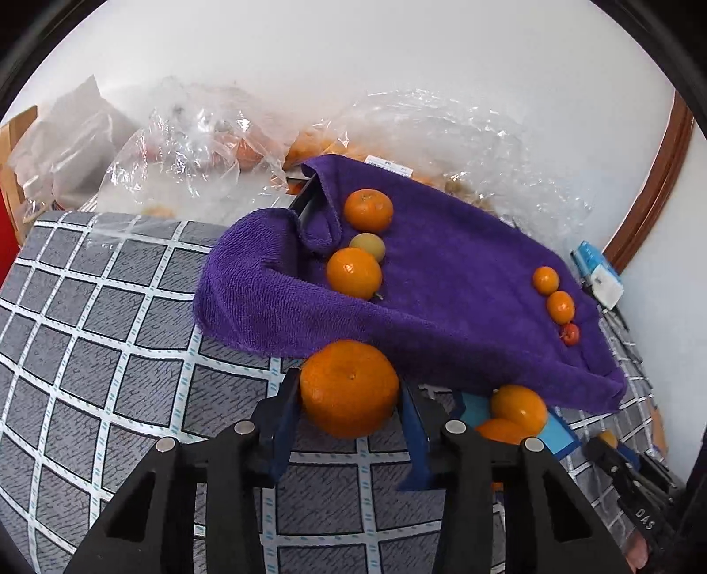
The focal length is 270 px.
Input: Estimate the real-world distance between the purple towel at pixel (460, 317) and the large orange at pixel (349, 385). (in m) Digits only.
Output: 0.12
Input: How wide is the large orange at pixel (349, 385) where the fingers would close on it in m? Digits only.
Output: 0.04
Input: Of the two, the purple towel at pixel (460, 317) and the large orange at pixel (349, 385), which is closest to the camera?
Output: large orange
